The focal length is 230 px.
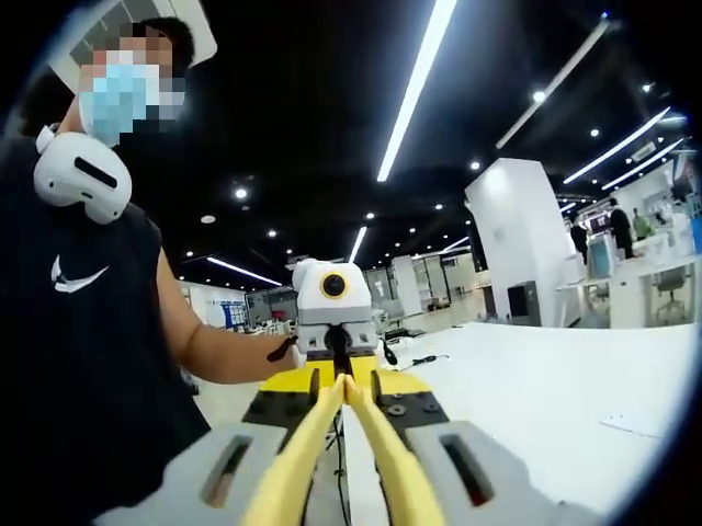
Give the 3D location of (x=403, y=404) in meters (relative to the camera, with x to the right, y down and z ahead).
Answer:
(0.021, 0.051, 0.074)

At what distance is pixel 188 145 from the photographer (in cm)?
172.6

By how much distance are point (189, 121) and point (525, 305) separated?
163.89 inches

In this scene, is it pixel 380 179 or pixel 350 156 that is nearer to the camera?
pixel 350 156

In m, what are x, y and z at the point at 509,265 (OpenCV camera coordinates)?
(2.259, -0.051, 2.618)

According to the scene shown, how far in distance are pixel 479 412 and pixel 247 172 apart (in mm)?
2999

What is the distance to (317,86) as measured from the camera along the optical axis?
148.2 cm

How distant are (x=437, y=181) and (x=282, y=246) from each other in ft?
10.59

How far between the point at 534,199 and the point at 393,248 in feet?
11.08

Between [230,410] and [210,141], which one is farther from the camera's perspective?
[230,410]

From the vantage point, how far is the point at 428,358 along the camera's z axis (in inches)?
46.26

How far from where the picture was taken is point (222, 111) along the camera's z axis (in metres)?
1.50

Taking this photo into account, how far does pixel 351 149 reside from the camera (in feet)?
7.86

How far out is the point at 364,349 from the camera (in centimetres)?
20.1

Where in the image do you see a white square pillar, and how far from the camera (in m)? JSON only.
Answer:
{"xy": [516, 247], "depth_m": 2.450}

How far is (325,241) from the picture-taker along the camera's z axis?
4.84m

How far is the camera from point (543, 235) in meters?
2.16

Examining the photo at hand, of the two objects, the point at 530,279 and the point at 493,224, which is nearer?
the point at 530,279
